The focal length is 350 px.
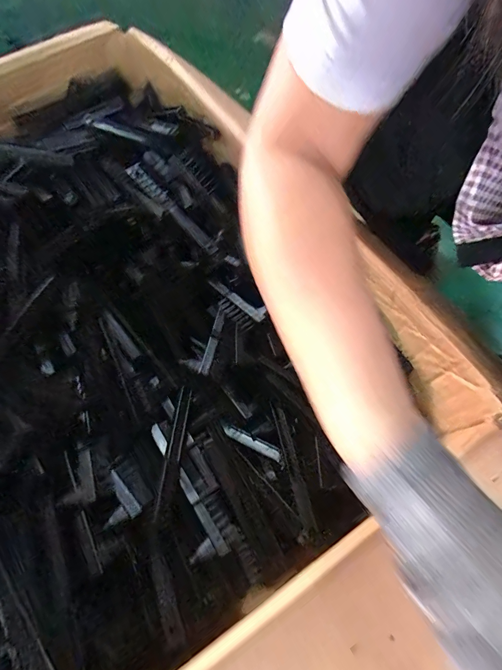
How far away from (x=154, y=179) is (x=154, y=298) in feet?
0.57

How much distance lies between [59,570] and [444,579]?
1.217 ft

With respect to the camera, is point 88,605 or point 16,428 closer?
point 88,605

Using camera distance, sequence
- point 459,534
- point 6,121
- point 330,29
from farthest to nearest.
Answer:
point 6,121
point 330,29
point 459,534

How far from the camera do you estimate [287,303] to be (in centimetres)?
23.7

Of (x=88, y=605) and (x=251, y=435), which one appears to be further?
(x=251, y=435)

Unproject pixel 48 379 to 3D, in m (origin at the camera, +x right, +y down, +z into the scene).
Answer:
(-0.256, 0.056, 0.448)

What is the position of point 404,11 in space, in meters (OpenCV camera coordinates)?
(0.079, -0.167, 0.183)

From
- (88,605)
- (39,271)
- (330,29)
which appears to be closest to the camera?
(330,29)

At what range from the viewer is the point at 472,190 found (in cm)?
31.4

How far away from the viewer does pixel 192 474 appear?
442 mm

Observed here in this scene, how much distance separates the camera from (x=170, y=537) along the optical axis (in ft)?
1.29

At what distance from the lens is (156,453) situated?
446 mm

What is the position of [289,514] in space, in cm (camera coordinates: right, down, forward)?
(4.4, 20.6, 40.9)

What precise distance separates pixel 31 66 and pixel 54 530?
0.60 m

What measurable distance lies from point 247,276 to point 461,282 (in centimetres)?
37.7

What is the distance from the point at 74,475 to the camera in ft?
1.31

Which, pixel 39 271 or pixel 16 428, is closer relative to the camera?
pixel 16 428

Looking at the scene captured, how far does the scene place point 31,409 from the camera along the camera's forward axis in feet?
1.40

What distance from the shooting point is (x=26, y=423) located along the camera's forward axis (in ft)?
1.37

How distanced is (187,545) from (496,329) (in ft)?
1.92

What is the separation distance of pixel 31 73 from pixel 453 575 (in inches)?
27.84

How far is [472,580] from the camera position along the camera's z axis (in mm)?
129
